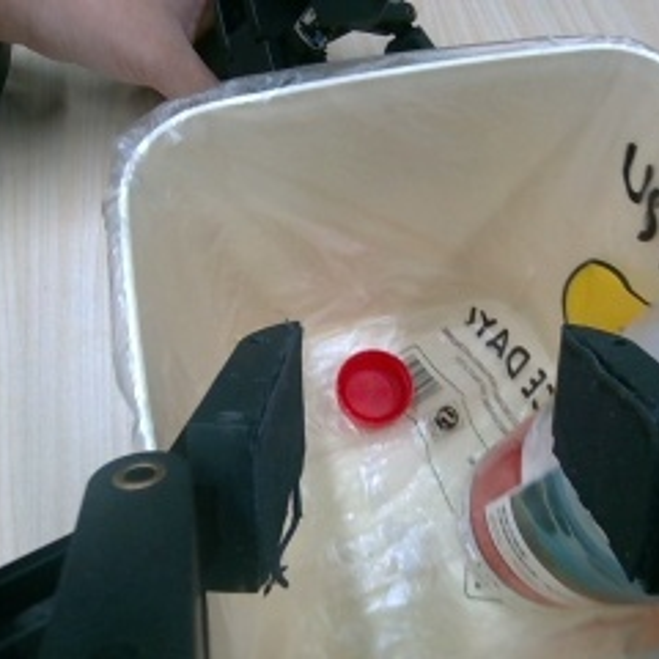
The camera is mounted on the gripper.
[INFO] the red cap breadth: 3.3 cm
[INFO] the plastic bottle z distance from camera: 15.4 cm
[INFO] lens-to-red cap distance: 25.8 cm
